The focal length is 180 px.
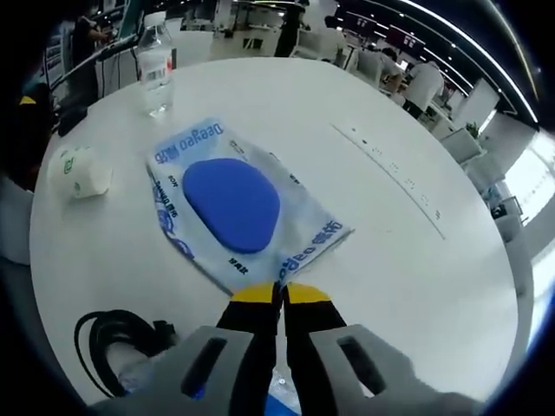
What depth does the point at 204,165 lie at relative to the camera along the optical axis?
175 millimetres

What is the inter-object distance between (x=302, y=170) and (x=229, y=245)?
0.127 m

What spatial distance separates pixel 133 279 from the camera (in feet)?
0.364

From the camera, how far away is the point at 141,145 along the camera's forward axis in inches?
7.48

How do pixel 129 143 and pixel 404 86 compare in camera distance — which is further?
pixel 404 86

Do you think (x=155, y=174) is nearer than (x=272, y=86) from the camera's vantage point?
Yes

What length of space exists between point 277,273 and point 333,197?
0.365ft

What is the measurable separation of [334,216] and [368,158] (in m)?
0.148

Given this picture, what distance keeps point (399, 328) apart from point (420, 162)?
36.9 cm

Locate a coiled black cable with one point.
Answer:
(117, 340)

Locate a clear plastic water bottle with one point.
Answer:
(156, 69)

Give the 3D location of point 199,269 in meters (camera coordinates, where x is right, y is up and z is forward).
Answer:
(-0.067, -0.054, 0.134)

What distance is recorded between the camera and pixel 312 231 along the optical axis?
0.166m

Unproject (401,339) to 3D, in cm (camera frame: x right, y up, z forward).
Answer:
(13.2, -14.7, 12.4)

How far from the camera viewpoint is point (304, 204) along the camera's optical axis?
17.8 cm

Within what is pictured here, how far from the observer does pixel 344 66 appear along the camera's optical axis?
256.7 cm

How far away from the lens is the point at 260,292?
9.1 centimetres

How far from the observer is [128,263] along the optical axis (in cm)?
11.6

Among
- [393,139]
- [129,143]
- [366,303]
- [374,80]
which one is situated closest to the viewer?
[366,303]
